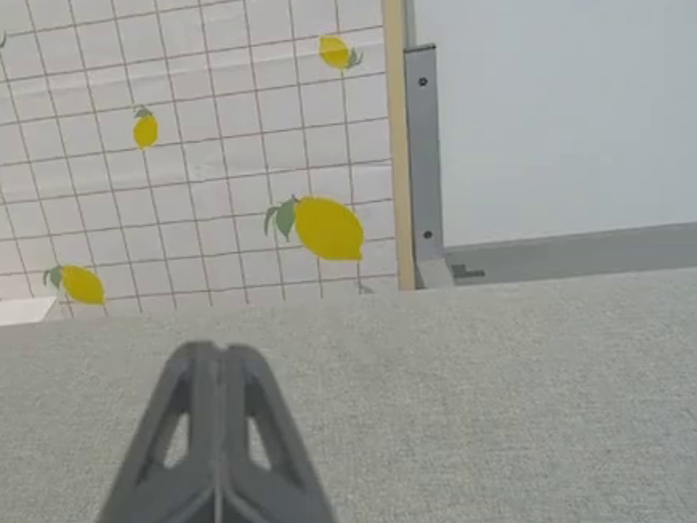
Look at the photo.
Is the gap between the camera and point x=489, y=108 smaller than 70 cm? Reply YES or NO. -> NO
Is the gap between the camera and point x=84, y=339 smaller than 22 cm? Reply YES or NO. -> NO
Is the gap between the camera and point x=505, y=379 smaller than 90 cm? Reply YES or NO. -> YES
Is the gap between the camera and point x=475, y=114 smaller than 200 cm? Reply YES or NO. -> YES
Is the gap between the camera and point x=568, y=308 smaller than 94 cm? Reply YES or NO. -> YES
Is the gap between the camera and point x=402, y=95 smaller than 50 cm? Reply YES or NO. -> NO
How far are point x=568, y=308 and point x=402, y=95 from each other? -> About 52.1 cm apart.
